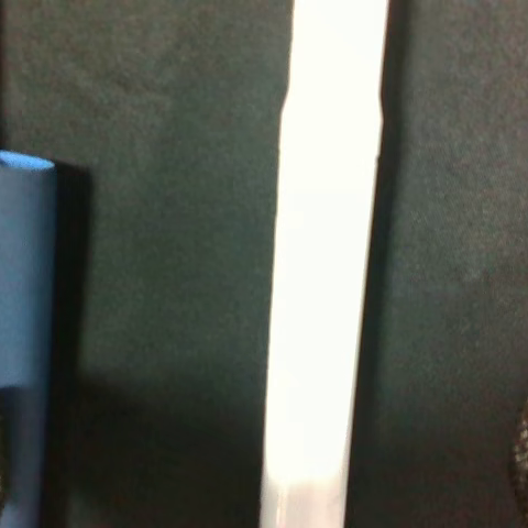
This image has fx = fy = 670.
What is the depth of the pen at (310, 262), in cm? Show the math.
Physical size ≈ 1.6 cm
Edge pixels: (274, 261), (367, 266)
Size in the image = √((367 - 274)² + (266 - 261)²) = 93 px
Distance from the camera = focal length · physical size / size in the image = 670 · 1.6 / 93 = 11.5 cm
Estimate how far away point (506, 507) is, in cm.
14.0
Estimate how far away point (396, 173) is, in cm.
12.5
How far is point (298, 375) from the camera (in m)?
0.12
